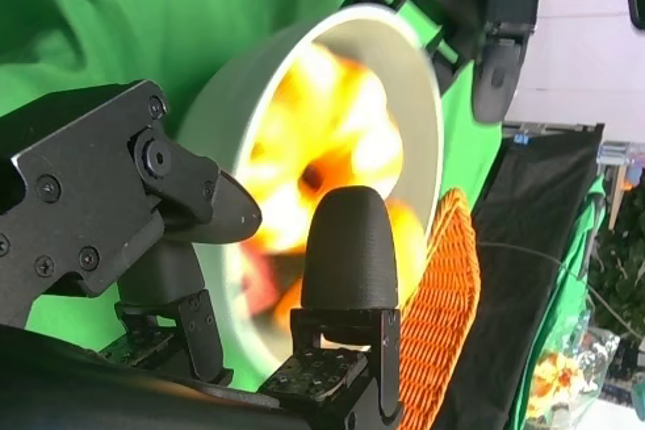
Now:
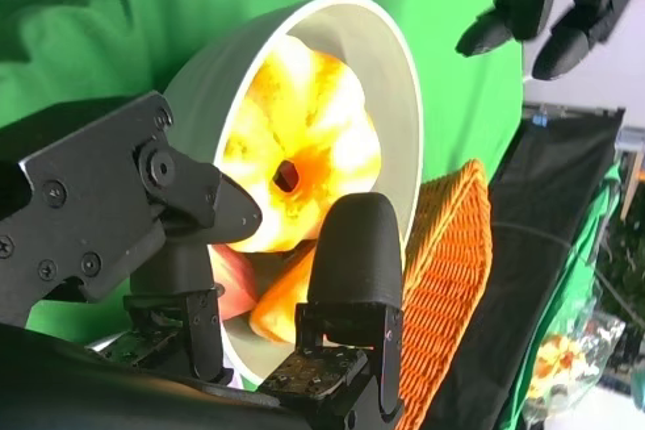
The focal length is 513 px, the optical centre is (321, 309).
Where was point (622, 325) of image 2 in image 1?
[616, 339]
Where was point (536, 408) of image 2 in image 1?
[538, 427]
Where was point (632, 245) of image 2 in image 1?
[622, 254]
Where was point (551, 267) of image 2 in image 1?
[542, 284]
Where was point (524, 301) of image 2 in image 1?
[518, 321]
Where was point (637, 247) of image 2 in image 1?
[628, 256]
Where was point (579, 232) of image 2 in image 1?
[568, 247]
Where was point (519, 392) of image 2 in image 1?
[519, 413]
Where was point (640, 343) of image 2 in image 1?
[637, 355]
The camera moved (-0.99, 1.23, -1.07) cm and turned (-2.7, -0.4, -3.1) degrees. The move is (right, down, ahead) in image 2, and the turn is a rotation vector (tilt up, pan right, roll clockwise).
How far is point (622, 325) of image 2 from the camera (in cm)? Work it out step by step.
In image 1: (616, 339)
Lens distortion: small
Corrected for the turn = (616, 339) rotated by (2.7, 0.4, 3.1) degrees = (619, 331)
Shift in y = 331 - 325 = 6 px, too small to triangulate
Estimated depth ~ 104.3 cm
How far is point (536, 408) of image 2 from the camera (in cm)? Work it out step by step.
In image 1: (538, 427)
Lens distortion: small
Corrected for the turn = (538, 427) rotated by (2.7, 0.4, 3.1) degrees = (534, 414)
Shift in y = 414 - 408 = 6 px, too small to triangulate
Estimated depth ~ 108.2 cm
